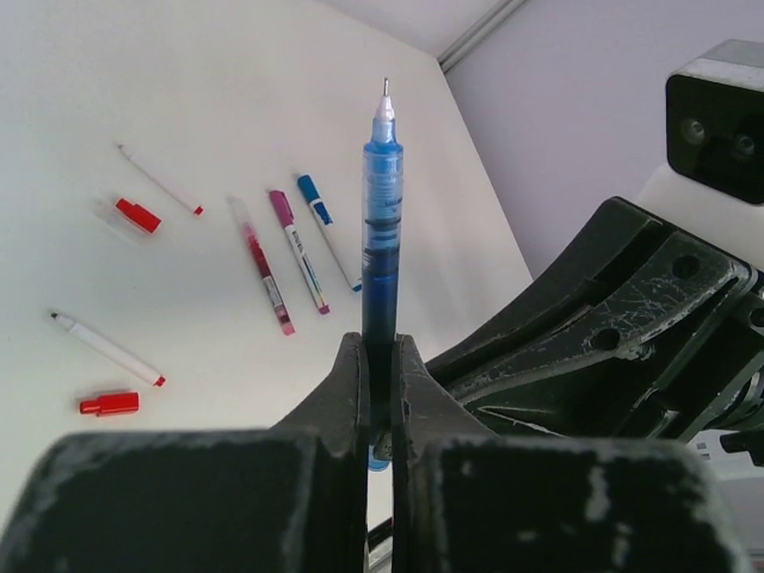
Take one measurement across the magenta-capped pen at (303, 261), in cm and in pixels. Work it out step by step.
Actual size: about 14.0 cm
Opposite edges: (275, 190), (324, 313)
Apparent size = sqrt((324 - 275)^2 + (313 - 190)^2) = 132 px
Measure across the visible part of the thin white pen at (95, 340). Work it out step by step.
Actual size: about 8.7 cm
Opposite edges: (51, 313), (162, 383)
Apparent size = sqrt((162 - 51)^2 + (383 - 313)^2) = 131 px
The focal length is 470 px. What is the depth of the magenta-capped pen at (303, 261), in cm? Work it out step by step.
Depth = focal length * actual size / apparent size = 470 * 14.0 / 132 = 49.8 cm
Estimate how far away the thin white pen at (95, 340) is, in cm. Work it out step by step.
Depth = focal length * actual size / apparent size = 470 * 8.7 / 131 = 31.2 cm
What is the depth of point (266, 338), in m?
0.423
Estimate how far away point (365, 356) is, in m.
0.121
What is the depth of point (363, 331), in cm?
12.9
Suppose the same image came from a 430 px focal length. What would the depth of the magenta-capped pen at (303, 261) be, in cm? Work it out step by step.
Depth = focal length * actual size / apparent size = 430 * 14.0 / 132 = 45.6 cm
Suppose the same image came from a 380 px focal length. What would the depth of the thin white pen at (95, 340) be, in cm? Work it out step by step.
Depth = focal length * actual size / apparent size = 380 * 8.7 / 131 = 25.2 cm
